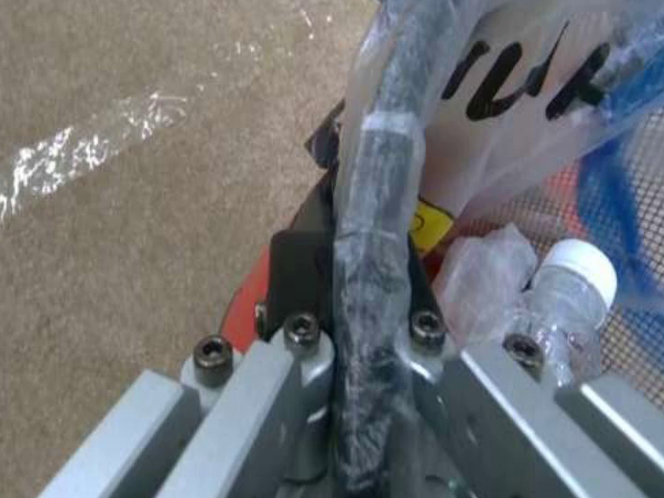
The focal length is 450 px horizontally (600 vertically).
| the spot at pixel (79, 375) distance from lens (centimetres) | 37 |
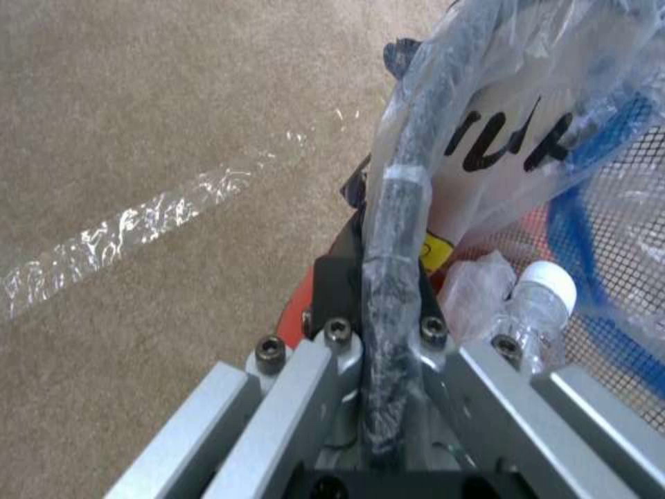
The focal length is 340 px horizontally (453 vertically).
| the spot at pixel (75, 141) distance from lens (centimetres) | 45 |
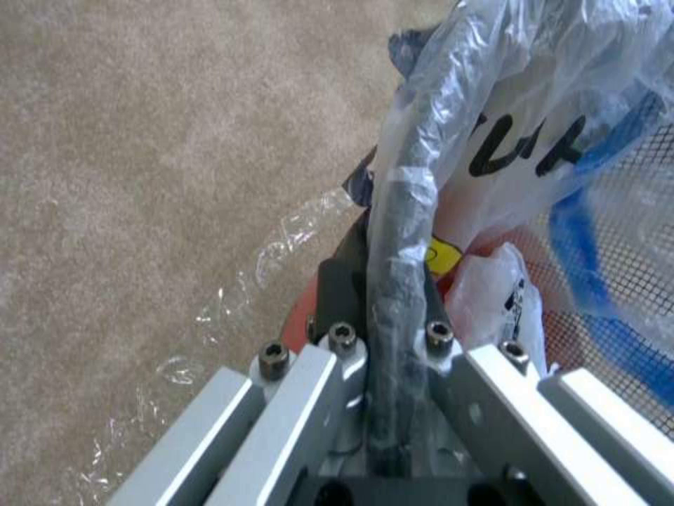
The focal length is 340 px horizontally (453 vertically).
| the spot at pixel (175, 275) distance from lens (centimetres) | 42 |
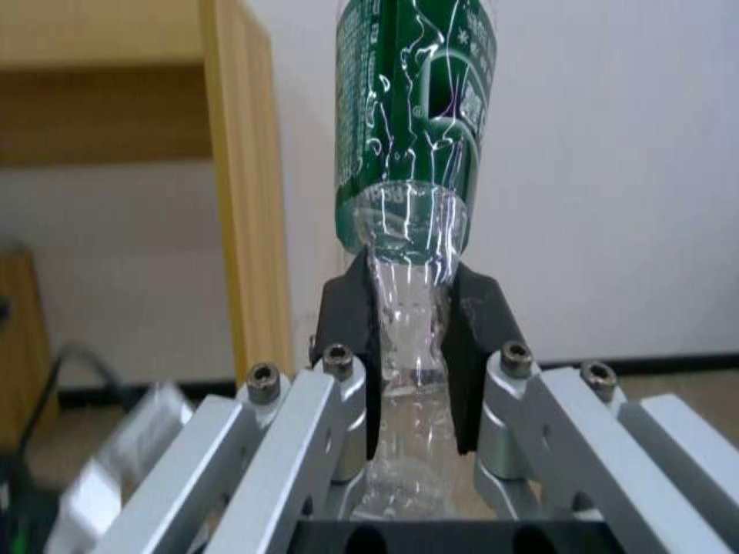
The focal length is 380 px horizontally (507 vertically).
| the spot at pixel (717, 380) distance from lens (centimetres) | 119 |
